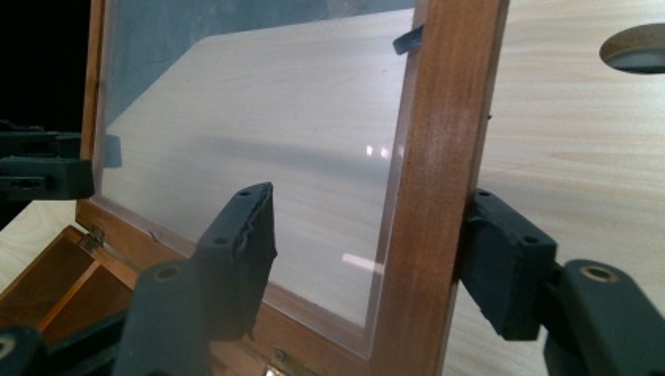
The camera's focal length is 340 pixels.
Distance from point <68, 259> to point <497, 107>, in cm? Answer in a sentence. The Euclidean distance from point <497, 107> to point <68, 259> measures 30.5 centimeters.
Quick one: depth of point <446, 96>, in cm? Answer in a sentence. Relative to the camera, point <446, 96> sits at a depth of 7.2 centimeters.
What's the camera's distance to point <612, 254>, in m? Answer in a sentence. Looking through the camera, point <612, 254> is about 0.146 meters away.
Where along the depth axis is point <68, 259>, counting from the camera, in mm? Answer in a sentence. The estimated depth of point <68, 259> from the camera is 230 millimeters.
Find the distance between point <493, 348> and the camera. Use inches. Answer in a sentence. Point <493, 348> lies at roughly 5.6 inches from the camera.
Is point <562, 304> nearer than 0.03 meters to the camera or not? No
